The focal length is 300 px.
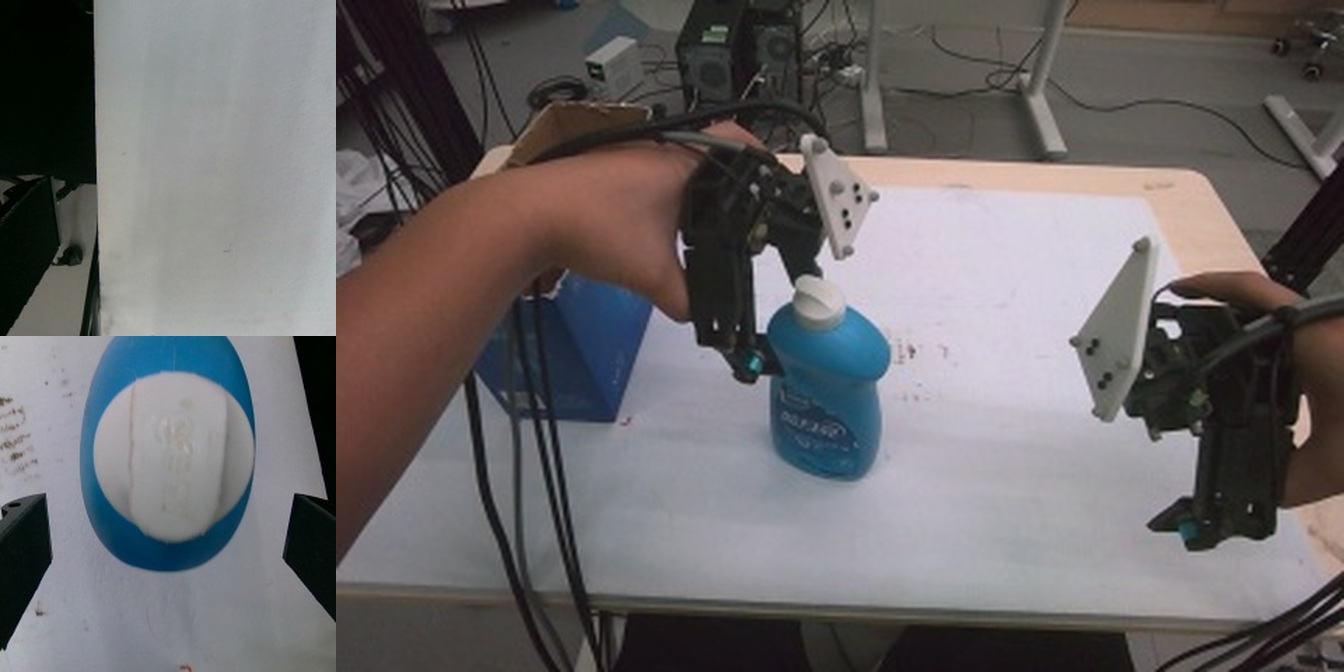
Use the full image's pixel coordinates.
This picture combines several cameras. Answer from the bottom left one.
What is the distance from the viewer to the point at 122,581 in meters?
0.254

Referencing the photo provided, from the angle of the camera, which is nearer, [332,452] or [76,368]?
[76,368]

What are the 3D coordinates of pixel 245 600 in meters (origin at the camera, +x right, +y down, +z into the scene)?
(0.065, 0.081, 0.262)

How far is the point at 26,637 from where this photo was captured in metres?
0.253

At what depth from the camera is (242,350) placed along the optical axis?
24.6 centimetres

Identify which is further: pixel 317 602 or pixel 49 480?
pixel 317 602

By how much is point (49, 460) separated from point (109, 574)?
108 mm

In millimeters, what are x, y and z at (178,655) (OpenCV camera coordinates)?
(9, 130, 262)

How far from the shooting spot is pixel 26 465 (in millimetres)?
242

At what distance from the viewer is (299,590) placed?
0.264 metres

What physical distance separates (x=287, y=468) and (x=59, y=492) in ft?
0.617

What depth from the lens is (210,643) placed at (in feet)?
0.861

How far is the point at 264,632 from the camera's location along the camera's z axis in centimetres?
26.5

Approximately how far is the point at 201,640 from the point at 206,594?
0.134ft

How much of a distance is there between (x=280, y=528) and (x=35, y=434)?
8.50 inches

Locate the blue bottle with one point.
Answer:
[167,468]

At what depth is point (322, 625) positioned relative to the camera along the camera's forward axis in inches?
10.53
